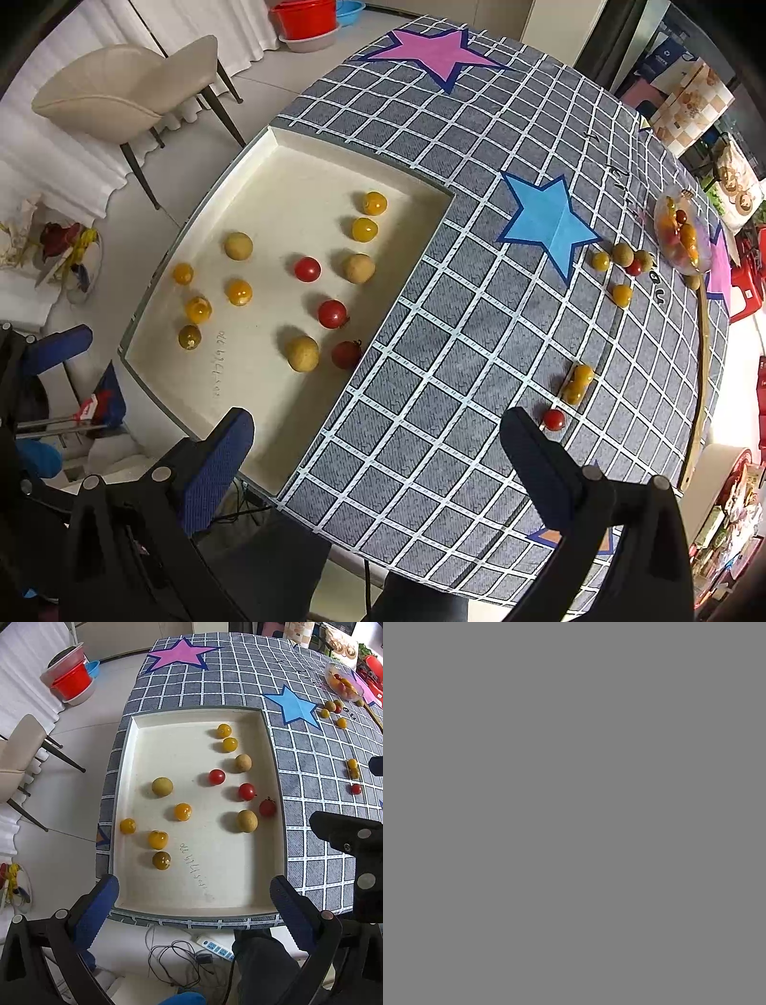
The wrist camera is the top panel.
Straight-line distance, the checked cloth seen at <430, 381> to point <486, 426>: 0.064 m.
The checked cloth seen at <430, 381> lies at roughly 0.235 m from the camera.
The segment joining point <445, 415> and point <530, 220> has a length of 0.204 m.
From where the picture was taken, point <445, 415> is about 0.231 m away.
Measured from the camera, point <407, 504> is 0.221 m away.
